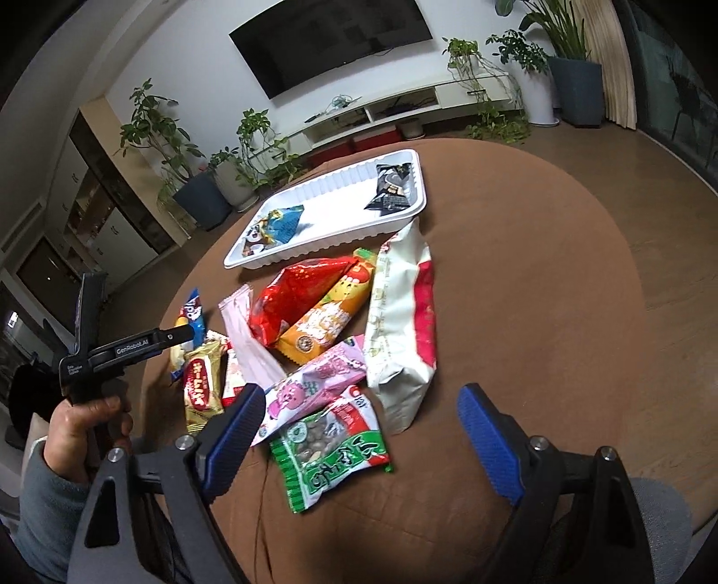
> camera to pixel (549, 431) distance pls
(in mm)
About 118mm.
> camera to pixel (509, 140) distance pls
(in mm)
About 1336mm.
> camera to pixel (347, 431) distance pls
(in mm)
About 167mm.
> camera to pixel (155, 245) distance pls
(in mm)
About 2780mm.
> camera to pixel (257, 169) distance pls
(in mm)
About 2035mm.
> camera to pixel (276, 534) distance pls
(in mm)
About 140mm.
